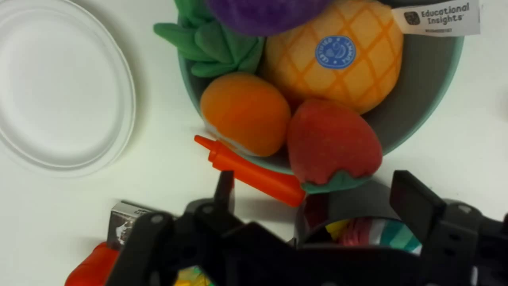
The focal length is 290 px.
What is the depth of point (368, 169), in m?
0.157
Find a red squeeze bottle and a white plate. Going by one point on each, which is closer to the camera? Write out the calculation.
Red squeeze bottle: pixel (278, 184), depth ≈ 26.0 cm
White plate: pixel (68, 96), depth ≈ 29.6 cm
Compare the depths: 26.0 < 29.6
Answer: red squeeze bottle
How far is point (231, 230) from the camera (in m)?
0.097
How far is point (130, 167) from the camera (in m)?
0.311
